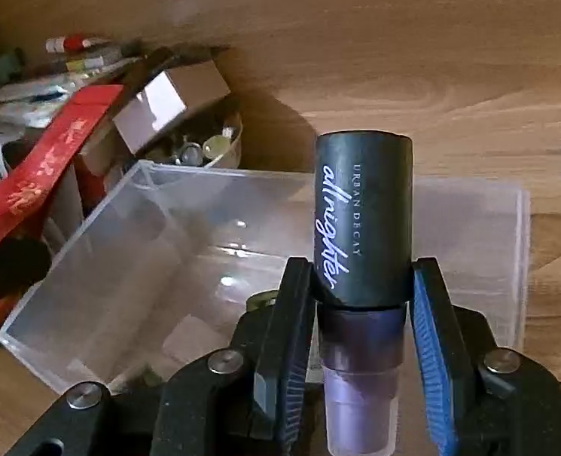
<question>Nearer to camera: the spot at 198,190, or the spot at 553,325?</question>
<answer>The spot at 553,325.</answer>
<question>Range to the spot at 242,274?</question>
<answer>32.9 cm.</answer>
<question>Okay, how far behind the spot at 113,407 does the spot at 406,446 sit?</question>
<answer>12.8 cm.</answer>
